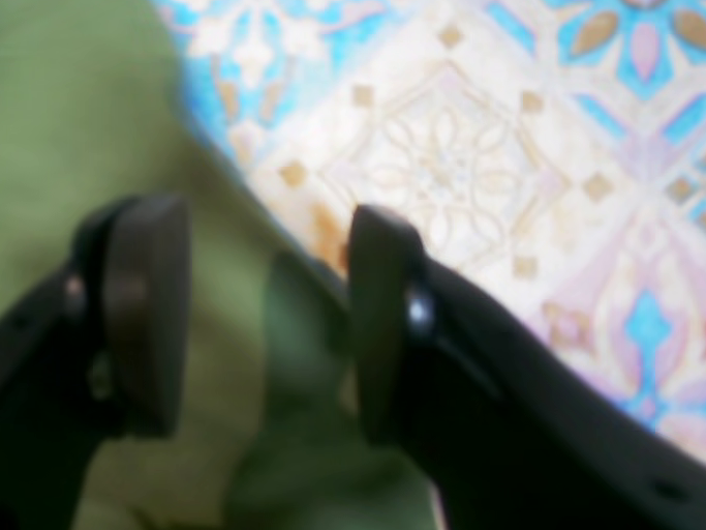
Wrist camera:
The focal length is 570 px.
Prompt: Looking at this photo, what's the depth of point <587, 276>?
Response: 18.0cm

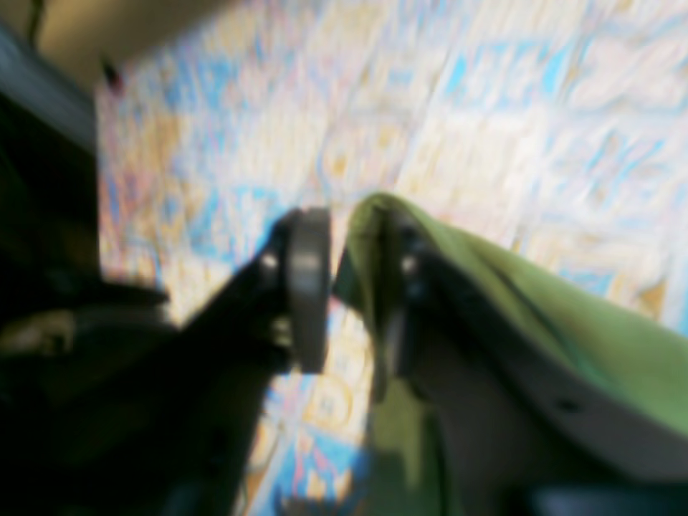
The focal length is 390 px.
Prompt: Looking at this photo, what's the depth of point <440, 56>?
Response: 33.2cm

